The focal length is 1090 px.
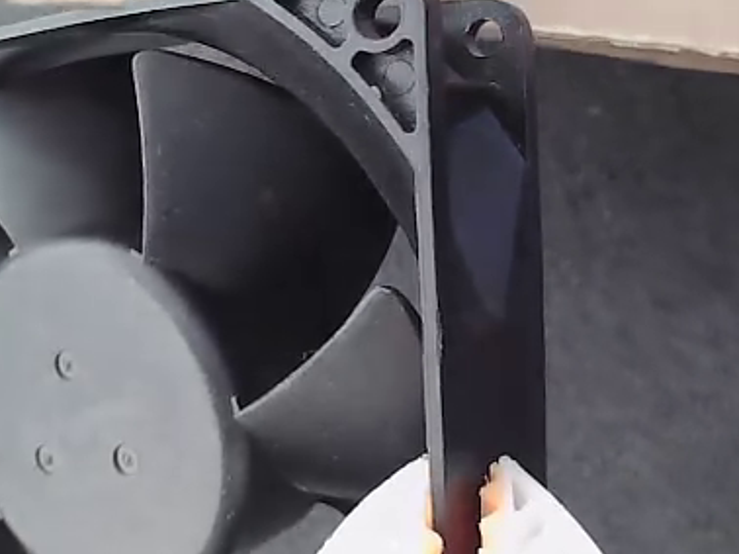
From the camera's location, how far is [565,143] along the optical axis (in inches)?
9.84

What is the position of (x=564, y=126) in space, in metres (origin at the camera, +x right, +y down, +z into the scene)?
(0.045, -0.036, 0.250)

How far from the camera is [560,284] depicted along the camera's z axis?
0.255 meters

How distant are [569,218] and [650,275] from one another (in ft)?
0.077

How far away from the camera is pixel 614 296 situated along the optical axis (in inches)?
9.80

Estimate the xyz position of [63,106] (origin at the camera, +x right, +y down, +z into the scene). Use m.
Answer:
(-0.049, -0.027, 0.163)

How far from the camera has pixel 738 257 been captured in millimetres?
234

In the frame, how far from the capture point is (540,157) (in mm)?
253

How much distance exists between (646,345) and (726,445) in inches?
1.21

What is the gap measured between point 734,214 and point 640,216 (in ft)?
0.074

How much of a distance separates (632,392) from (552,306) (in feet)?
0.093

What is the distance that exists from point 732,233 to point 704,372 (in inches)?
1.31

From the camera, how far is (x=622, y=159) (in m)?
0.244

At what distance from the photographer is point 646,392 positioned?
0.248m

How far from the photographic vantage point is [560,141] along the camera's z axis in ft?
0.822

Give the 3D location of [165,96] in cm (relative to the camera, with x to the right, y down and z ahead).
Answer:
(-2.9, -2.6, 14.9)

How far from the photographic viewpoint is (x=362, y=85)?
129 millimetres
